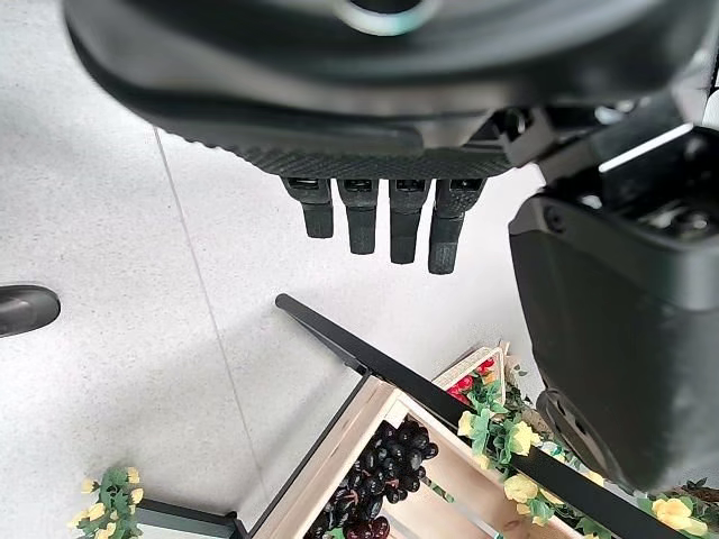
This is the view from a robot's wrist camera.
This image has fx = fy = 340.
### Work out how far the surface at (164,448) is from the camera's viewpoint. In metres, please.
about 0.607 metres

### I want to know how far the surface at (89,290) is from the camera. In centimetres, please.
about 48.8 centimetres

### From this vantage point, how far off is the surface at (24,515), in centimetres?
about 48.7 centimetres

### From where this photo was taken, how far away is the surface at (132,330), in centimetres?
about 53.2 centimetres

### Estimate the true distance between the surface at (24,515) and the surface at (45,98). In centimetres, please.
about 59.0 centimetres

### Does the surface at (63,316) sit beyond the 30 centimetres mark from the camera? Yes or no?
yes

